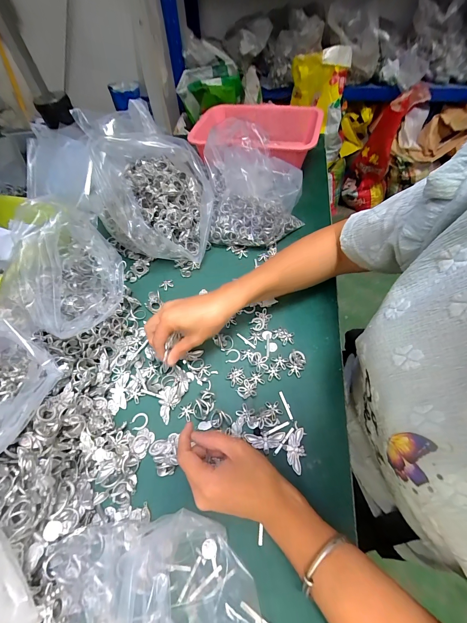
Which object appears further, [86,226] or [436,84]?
[436,84]

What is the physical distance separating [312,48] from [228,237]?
146.3 cm

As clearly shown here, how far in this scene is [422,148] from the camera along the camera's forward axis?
143.9cm

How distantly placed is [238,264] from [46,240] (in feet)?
1.005

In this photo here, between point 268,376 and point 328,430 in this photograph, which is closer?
point 328,430

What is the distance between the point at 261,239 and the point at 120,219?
0.827 ft

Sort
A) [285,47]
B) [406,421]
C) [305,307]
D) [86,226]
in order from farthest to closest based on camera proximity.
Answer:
1. [285,47]
2. [86,226]
3. [305,307]
4. [406,421]

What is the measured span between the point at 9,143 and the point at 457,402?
3.523 ft

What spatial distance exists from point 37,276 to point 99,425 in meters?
0.192

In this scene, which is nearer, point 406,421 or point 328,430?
point 406,421

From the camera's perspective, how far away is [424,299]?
0.227 meters

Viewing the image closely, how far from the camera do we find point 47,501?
261 mm

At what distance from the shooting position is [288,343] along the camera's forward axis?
40.1 cm

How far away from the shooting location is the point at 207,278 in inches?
19.63

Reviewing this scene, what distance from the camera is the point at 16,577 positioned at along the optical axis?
0.213 meters

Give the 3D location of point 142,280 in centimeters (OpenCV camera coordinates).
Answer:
(-17.0, -5.7, 49.5)

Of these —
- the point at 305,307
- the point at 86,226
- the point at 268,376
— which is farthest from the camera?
the point at 86,226

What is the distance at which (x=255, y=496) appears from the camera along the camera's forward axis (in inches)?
9.53

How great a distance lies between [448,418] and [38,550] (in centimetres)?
37.2

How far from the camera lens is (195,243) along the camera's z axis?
505 millimetres

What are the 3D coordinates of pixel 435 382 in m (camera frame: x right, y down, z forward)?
(0.159, 0.056, 0.210)

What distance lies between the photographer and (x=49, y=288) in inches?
12.22

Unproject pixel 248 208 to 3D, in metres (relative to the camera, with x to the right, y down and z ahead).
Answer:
(0.028, -0.194, 0.504)
